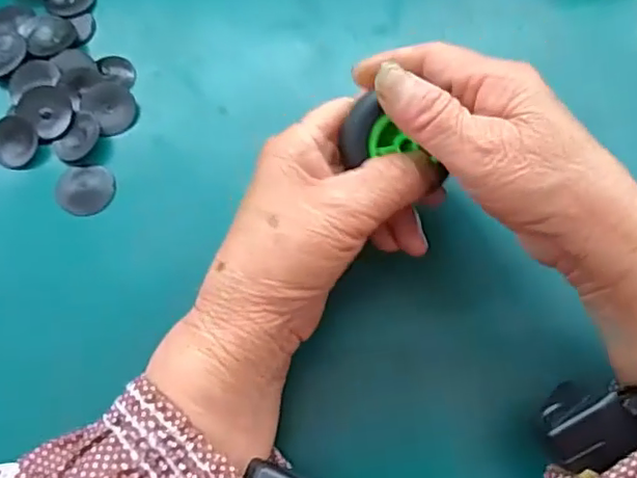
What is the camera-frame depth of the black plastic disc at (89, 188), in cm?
30.6
